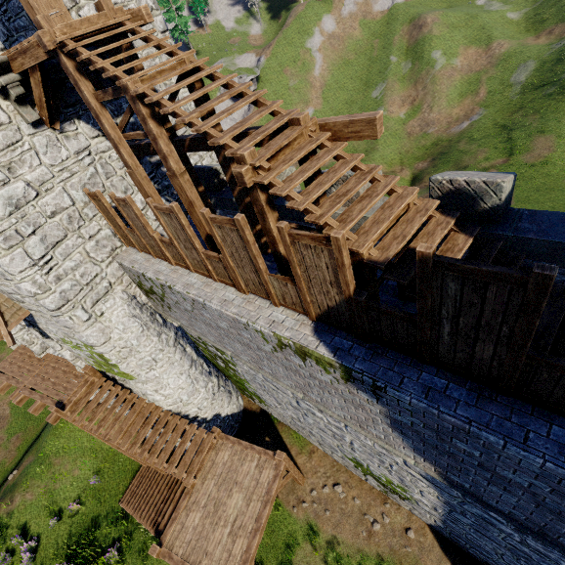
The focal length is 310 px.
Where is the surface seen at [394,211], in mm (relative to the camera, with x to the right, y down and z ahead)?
(1798, -1140, 5037)

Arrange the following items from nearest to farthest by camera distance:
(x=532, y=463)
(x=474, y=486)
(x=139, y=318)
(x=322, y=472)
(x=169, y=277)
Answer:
1. (x=532, y=463)
2. (x=474, y=486)
3. (x=169, y=277)
4. (x=139, y=318)
5. (x=322, y=472)

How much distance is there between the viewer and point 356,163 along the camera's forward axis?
5546 mm

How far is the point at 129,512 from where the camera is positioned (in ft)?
43.4

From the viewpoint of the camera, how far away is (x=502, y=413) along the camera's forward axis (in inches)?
158

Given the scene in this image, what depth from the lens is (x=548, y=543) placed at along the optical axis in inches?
190

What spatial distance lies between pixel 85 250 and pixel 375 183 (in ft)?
28.6

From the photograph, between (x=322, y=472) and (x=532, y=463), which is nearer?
(x=532, y=463)

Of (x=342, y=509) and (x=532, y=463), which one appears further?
(x=342, y=509)

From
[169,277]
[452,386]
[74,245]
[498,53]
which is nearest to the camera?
[452,386]

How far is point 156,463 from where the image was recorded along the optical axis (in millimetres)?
11430

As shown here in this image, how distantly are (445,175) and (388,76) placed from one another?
5523cm

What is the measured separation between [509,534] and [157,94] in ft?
38.3

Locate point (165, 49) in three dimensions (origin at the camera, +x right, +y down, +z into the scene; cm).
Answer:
(-240, -479, 637)

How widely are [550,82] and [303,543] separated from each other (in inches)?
2087

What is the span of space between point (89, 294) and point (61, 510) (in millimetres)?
12720

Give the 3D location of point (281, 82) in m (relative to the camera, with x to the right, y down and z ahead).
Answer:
(-0.26, -35.04, 54.59)

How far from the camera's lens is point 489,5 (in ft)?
166

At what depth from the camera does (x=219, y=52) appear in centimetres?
6063

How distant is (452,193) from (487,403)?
13.9 ft

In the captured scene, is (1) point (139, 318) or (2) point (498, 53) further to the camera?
(2) point (498, 53)

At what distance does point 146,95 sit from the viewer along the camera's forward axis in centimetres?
578

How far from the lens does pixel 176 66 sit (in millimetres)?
6342
